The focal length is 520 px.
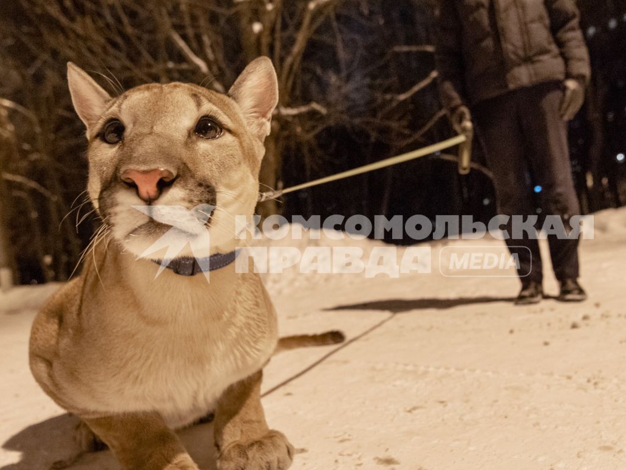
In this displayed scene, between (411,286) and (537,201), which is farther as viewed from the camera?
(411,286)

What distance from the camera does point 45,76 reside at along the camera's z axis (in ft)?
50.4

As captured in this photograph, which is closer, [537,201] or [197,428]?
[197,428]

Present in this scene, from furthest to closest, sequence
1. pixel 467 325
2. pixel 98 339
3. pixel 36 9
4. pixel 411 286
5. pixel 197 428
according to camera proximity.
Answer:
1. pixel 36 9
2. pixel 411 286
3. pixel 467 325
4. pixel 197 428
5. pixel 98 339

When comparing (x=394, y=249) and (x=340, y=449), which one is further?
(x=394, y=249)

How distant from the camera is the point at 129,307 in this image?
151cm

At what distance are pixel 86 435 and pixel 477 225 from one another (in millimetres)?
13675

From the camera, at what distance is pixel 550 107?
3499 mm

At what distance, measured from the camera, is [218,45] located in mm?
10166

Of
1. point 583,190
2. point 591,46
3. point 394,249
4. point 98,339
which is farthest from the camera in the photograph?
point 583,190

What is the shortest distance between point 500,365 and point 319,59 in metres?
11.8

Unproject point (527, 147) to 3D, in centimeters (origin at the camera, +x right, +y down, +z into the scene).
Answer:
(157, -63, 368)

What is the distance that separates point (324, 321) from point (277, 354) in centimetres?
111

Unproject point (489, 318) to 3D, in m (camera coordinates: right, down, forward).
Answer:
(1.14, 0.53, 3.25)

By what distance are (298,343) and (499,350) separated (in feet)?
3.22

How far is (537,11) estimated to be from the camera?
3.53m

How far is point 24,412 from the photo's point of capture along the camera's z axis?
2614 mm

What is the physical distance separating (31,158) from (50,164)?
2.46 feet

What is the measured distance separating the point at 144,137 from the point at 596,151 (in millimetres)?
16257

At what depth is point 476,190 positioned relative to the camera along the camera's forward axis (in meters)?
20.8

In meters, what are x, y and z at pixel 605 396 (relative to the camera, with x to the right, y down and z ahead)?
(0.99, 0.54, 1.67)

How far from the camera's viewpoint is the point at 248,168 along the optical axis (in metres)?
1.58

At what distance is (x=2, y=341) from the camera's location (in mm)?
5129
